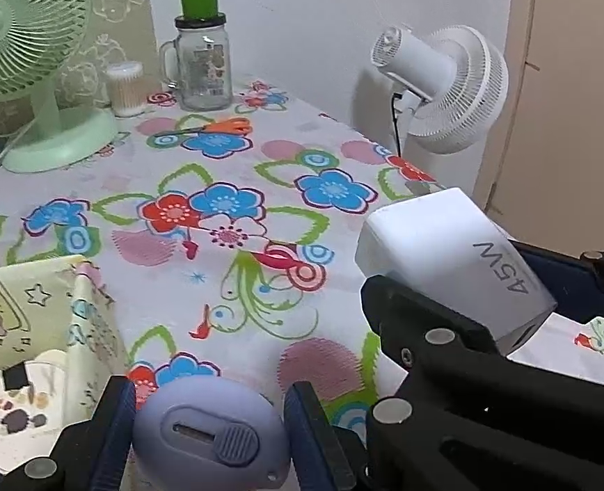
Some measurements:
The estimated depth of pixel x=129, y=117 from the camera is 0.572 meters.
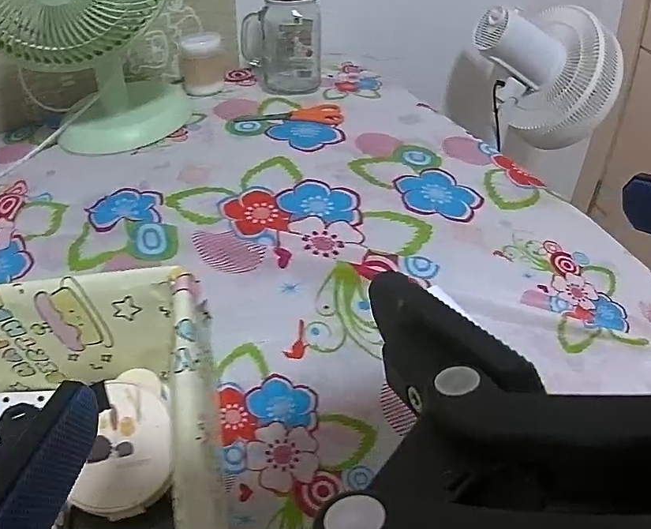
The estimated depth of pixel x=335, y=16 from the camera is 0.708 meters.
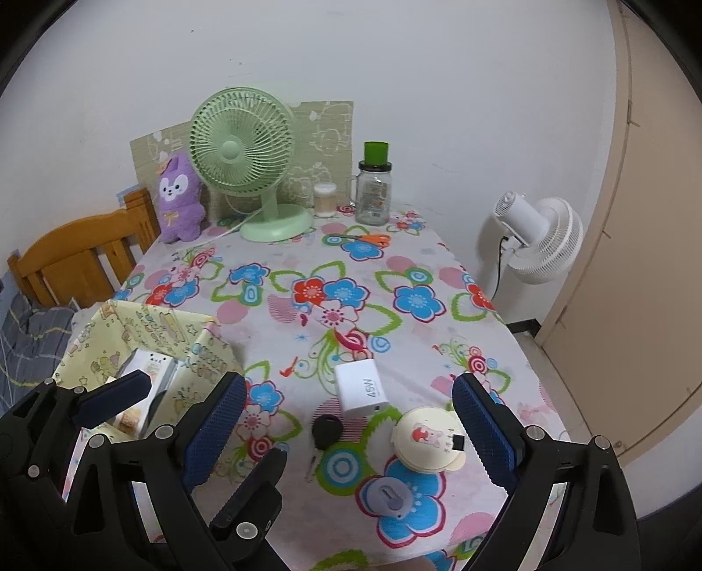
The estimated depth of pixel x=133, y=359 from the camera is 0.290 meters.
